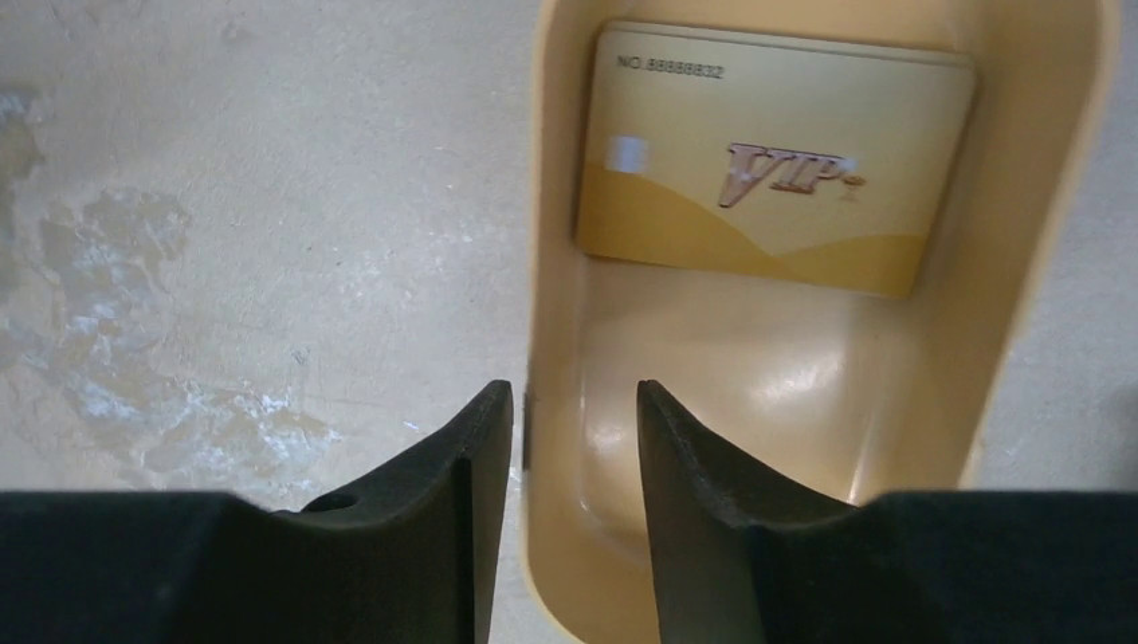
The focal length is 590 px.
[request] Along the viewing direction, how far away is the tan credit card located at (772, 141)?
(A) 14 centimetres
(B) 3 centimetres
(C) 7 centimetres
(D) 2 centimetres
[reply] A
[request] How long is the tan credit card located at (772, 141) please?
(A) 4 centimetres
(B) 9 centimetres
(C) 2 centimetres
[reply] B
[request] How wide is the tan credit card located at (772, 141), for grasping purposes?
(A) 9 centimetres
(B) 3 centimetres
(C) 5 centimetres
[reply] C
